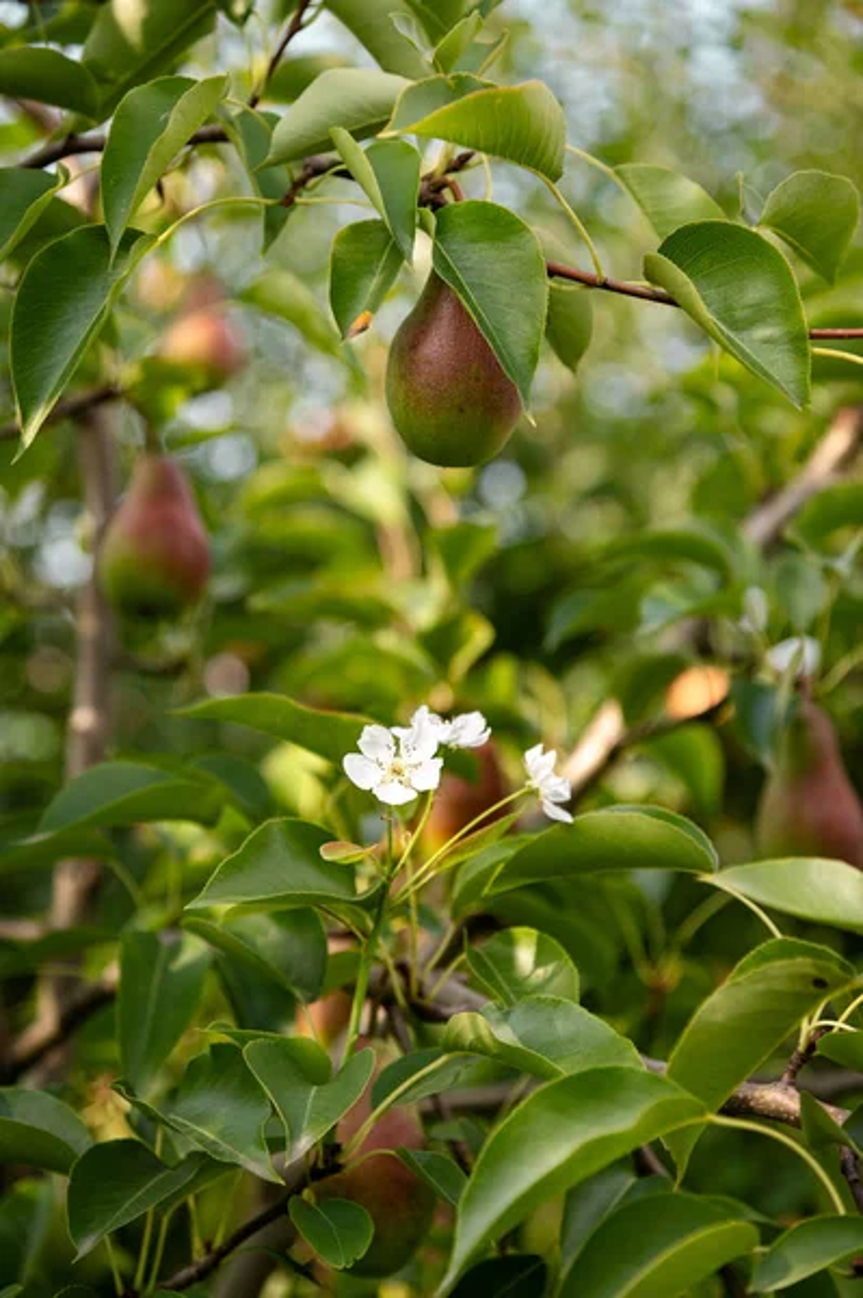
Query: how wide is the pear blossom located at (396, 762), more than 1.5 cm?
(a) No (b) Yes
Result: (b)
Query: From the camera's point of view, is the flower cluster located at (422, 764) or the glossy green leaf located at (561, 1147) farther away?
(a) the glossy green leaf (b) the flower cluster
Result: (b)
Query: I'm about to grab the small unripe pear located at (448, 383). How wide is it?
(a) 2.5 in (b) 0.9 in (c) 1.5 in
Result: (c)
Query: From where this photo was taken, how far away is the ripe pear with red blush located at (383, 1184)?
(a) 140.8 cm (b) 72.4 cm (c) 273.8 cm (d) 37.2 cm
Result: (b)
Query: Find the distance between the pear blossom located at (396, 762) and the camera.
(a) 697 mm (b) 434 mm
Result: (a)
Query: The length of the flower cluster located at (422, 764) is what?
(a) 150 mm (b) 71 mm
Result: (b)
